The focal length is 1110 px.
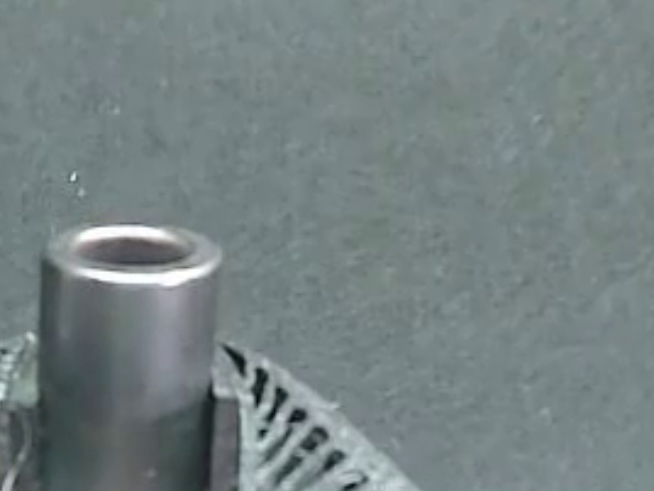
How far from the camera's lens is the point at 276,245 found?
282 millimetres

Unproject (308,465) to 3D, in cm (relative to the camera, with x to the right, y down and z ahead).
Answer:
(-0.2, 2.1, 11.1)

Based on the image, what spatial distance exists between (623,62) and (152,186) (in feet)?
0.517

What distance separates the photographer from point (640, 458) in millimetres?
332

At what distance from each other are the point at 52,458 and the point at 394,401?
0.181 m

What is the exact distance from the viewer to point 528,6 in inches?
13.11

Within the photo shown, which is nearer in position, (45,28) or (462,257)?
(45,28)

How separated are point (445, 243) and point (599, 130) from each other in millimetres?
65

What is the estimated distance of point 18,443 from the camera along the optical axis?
0.384 feet

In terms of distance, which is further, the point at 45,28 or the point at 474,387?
the point at 474,387

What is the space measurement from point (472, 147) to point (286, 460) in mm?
215

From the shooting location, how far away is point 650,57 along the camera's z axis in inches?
13.90

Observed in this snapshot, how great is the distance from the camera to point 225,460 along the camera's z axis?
0.124 metres

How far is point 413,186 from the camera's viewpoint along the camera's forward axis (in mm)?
305

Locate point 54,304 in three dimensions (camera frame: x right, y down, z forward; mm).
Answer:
(-29, 6, 115)

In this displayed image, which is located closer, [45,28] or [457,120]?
[45,28]

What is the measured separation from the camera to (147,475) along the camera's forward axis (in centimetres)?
11.9

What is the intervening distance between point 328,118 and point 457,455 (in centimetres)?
9.4

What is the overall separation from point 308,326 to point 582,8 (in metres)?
0.134

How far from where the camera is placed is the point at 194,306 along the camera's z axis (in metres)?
0.116

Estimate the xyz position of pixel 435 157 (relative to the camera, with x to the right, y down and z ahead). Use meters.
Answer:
(0.029, -0.024, 0.310)
